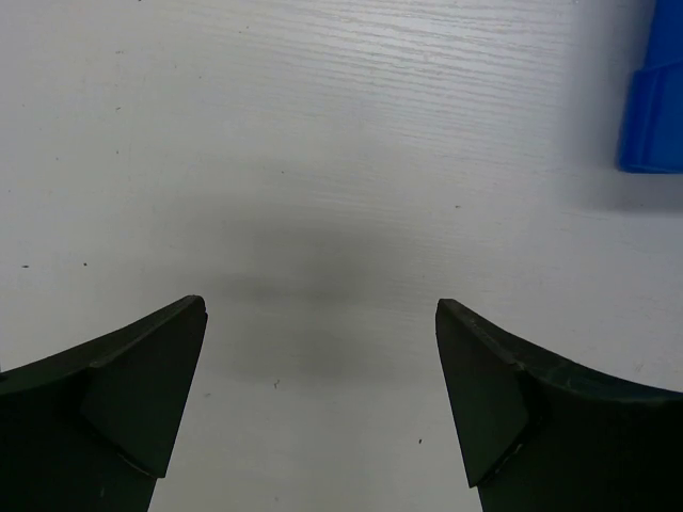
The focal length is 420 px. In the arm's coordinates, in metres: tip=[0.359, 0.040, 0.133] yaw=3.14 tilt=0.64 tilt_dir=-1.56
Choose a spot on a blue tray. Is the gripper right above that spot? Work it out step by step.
Blue tray: pixel (651, 148)
Spot straight below the gripper: (328, 239)
Error right in the image ≈ 0.177 m
Error up in the image ≈ 0.056 m
Image right, in the arm's axes = (cos(yaw), sin(yaw)) = (cos(3.14), sin(3.14)) = (-1.000, 0.002)
Image up, in the arm's axes = (-sin(yaw), cos(yaw)) = (-0.002, -1.000)
Move = error right · image right + error up · image up = 0.177 · (-1.000, 0.002) + 0.056 · (-0.002, -1.000) = (-0.177, -0.056) m
Target = tip + move = (0.359, 0.040) + (-0.177, -0.056) = (0.182, -0.016) m
Length of the move = √((-0.177)² + (-0.056)²) = 0.186 m
Lined up (within 0.02 m)? 0.186 ≥ 0.02, so no
